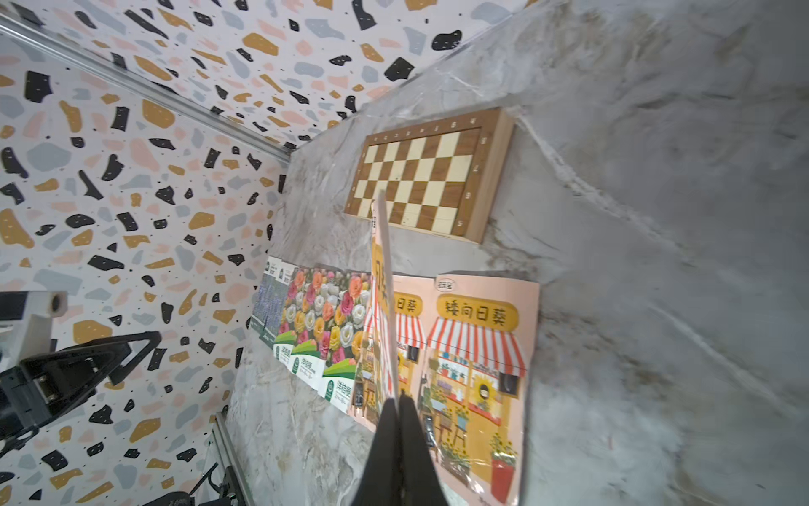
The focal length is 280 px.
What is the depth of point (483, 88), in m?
0.328
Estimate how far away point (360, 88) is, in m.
0.542
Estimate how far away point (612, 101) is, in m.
0.224
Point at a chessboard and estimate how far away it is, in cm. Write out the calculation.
Pixel: (434, 164)
Endpoints: (412, 229), (441, 119)
Size in pixels = √((441 − 412)² + (229 − 119)²) = 114 px
True size ≈ 12.1 cm
Depth = focal length × true size ÷ size in pixels = 280 × 12.1 ÷ 114 = 29.7 cm
